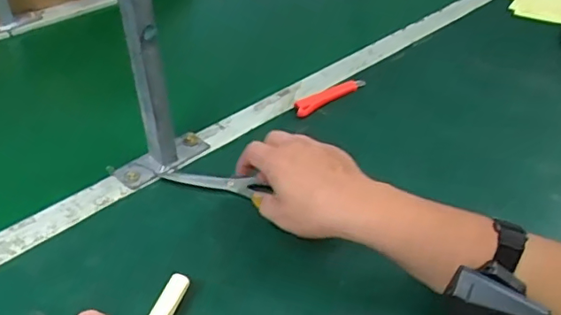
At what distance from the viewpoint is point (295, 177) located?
18.81 inches

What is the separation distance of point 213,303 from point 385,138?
33.6 centimetres

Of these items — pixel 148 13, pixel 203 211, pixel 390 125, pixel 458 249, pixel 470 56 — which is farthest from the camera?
pixel 470 56

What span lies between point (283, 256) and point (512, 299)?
0.212 meters

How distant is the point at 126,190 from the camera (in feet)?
1.933

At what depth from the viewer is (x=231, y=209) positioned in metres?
0.577

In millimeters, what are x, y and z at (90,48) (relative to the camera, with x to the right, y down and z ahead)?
(-328, -189, 949)

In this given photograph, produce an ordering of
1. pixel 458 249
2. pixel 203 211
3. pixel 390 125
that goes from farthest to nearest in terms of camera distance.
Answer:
pixel 390 125 > pixel 203 211 > pixel 458 249

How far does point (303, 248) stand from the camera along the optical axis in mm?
532

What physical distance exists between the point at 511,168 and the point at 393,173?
5.54 inches

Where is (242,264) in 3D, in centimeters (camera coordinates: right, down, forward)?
(-3.6, 10.1, 51.9)

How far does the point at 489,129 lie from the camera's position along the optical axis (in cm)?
71.8

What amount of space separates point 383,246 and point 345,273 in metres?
0.071

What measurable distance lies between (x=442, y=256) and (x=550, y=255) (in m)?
0.088

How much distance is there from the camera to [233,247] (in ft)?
1.756

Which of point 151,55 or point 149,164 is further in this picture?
point 149,164

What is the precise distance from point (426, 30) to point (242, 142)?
446 mm

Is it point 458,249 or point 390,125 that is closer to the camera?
point 458,249

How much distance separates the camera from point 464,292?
402 mm

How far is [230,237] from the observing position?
546mm

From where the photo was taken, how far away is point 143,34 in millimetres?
515

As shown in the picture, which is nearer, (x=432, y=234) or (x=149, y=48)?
(x=432, y=234)

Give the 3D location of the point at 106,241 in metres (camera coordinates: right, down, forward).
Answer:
(-0.165, 0.079, 0.521)
